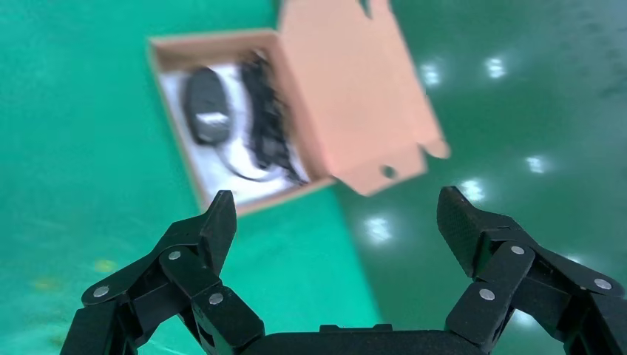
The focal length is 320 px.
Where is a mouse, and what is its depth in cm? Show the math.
Pixel: (205, 103)
Edges: (196, 69), (215, 145)
Size in pixels = sqrt((215 - 196)^2 + (145 - 69)^2) = 78 px
Actual size: about 11.1 cm
Distance = focal length * actual size / size in pixels = 320 * 11.1 / 78 = 45.5 cm
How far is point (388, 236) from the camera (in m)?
0.560
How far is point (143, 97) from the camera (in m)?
0.423
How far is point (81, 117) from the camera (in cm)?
38.5
